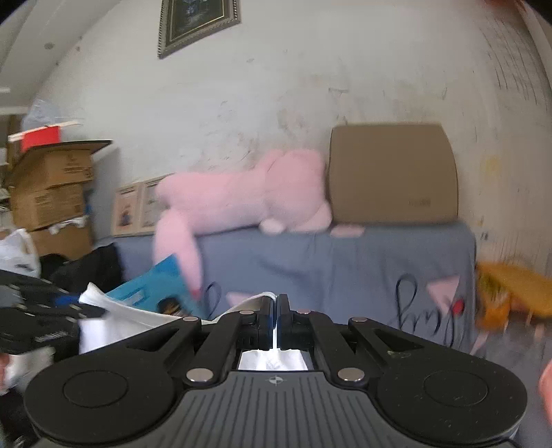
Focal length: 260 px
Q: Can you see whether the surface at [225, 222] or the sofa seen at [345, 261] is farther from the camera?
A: The surface at [225, 222]
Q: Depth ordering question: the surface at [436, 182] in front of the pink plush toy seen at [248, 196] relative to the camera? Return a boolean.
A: True
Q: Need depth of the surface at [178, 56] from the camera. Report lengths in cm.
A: Roughly 86.9 cm
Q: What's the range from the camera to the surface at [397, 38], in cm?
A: Roughly 58.8 cm
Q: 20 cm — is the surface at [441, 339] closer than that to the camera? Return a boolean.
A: False
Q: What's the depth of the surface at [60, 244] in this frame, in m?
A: Roughly 0.880 m
